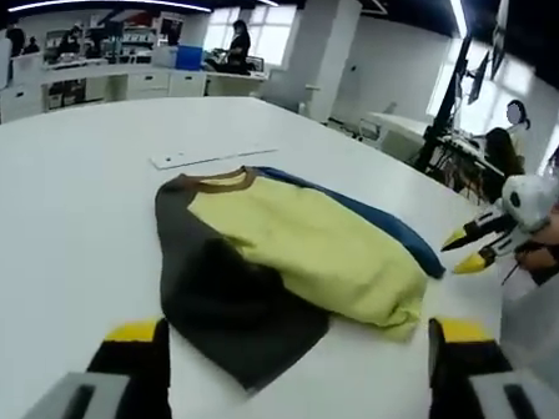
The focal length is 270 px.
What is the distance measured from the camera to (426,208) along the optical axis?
1.749ft

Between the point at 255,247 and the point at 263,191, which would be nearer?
the point at 255,247

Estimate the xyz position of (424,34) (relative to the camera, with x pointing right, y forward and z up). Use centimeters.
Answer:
(268.1, 359.7, 335.8)

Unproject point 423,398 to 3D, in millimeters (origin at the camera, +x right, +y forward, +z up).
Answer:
(127, 165, -172)

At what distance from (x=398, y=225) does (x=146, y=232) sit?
332mm

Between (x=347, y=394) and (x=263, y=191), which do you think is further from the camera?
(x=263, y=191)

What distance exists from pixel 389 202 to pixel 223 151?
0.363m

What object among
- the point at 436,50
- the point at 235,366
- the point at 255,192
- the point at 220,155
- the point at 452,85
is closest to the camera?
the point at 235,366

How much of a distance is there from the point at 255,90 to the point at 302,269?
300.0cm

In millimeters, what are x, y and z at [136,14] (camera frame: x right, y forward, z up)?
(-3839, 4672, 5061)

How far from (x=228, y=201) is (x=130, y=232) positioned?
0.478 ft

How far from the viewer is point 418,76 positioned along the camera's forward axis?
3.940 meters

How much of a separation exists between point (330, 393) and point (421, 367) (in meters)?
0.102

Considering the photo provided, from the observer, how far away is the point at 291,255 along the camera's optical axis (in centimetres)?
24.7

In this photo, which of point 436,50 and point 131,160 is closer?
point 131,160

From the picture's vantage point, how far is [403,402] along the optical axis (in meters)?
0.163

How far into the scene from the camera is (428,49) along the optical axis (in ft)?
12.004

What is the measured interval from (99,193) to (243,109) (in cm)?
74.2

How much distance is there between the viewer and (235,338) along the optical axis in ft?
0.623

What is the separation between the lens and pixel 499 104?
304.4cm

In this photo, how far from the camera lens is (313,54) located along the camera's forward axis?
3.861 m

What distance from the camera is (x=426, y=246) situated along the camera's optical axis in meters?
0.320

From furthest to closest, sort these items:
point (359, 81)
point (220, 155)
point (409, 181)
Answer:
point (359, 81)
point (409, 181)
point (220, 155)
